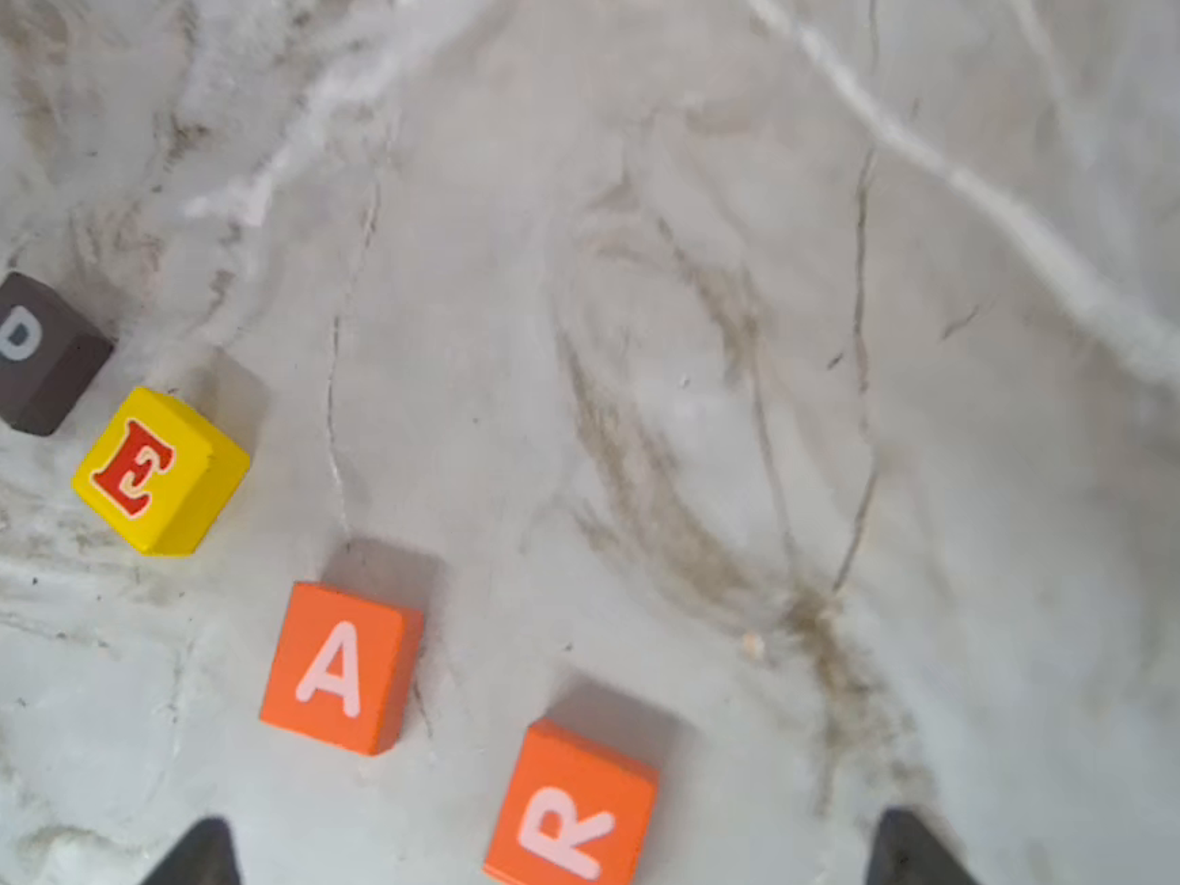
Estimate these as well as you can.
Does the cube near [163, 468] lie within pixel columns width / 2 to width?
no
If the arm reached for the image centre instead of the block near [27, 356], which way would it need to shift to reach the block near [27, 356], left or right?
left
